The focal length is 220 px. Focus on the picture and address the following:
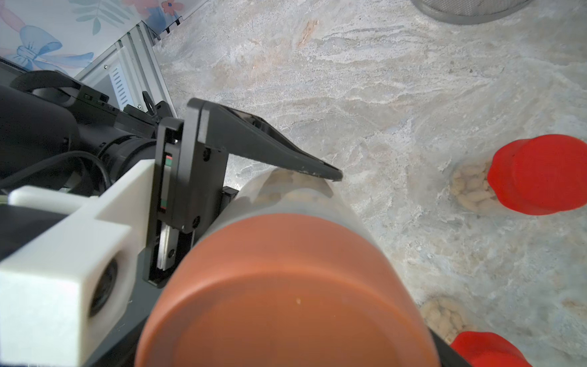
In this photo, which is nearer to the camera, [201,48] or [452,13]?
[452,13]

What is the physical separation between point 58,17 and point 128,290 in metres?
0.663

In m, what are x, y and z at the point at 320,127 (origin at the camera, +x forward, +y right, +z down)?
(0.399, 0.045, -0.092)

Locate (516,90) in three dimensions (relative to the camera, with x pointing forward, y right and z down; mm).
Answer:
(339, 322, -126)

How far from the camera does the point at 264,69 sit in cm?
43.6

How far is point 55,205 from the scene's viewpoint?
76 millimetres

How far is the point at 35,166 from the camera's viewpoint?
107 millimetres

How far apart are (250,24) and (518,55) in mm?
448

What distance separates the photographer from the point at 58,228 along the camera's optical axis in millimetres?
65

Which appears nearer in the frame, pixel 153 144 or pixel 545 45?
pixel 153 144

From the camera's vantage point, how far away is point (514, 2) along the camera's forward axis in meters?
0.333

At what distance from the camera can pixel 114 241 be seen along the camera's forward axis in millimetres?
69

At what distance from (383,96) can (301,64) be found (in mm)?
158

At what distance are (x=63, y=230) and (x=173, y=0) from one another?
650 mm

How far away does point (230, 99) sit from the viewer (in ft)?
1.464

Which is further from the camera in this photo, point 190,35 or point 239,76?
point 190,35

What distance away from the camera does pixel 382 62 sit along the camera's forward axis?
1.264 feet

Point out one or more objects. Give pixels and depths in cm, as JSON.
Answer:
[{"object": "marbled floor", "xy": [359, 71], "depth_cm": 39.3}]
